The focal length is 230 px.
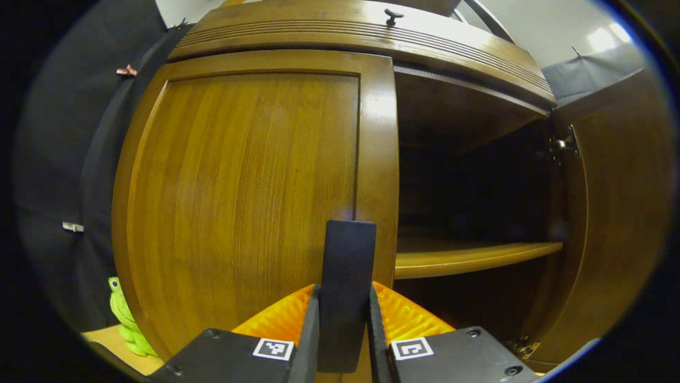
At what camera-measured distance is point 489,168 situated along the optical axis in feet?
1.336

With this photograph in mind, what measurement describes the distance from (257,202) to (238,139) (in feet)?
0.209

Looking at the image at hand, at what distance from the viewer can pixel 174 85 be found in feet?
0.562

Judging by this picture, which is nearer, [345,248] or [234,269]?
[345,248]

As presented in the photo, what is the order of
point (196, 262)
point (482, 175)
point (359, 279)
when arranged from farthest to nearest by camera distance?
point (482, 175), point (196, 262), point (359, 279)

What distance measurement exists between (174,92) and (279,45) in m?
0.131

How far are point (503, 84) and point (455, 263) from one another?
0.263 metres

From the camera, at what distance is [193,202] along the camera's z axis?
0.161 metres

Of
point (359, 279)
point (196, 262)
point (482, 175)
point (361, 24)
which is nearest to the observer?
point (359, 279)

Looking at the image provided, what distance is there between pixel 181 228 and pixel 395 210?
184mm

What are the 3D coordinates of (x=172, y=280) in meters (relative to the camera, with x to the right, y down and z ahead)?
(-0.156, 0.097, 0.148)

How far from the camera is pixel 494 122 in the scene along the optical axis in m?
0.287

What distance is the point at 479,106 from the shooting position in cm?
24.5

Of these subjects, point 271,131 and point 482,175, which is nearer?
point 271,131

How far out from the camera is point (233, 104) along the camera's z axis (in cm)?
17.5

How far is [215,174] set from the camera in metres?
0.166

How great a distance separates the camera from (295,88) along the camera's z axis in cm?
18.2

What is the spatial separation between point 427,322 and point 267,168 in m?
0.162

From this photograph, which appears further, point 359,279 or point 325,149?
point 325,149

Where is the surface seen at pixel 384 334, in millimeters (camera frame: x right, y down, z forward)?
(20, 75, 81)

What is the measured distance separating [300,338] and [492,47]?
42.8 centimetres

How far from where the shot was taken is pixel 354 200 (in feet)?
0.563

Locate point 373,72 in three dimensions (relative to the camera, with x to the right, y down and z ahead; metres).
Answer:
(0.033, -0.132, 0.187)
